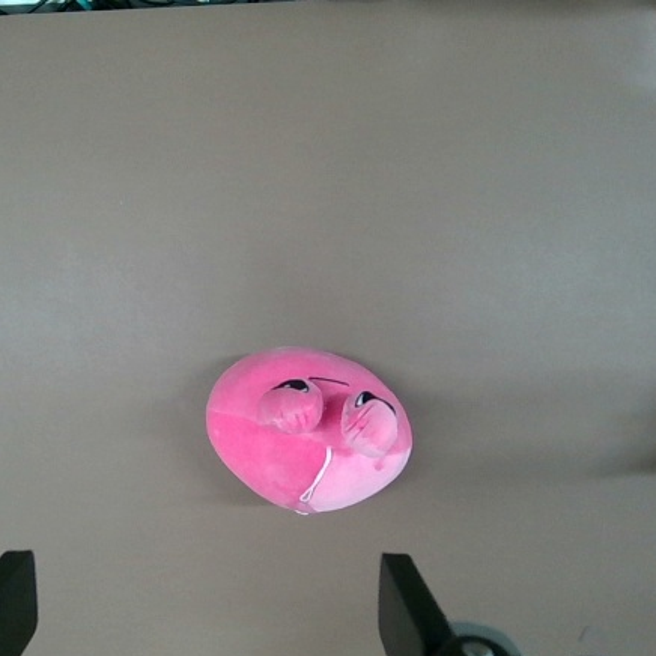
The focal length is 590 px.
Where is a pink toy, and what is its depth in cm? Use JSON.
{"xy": [304, 425], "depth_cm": 43.8}
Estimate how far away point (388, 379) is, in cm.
62.2
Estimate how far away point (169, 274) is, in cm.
62.4
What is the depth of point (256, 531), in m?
0.634
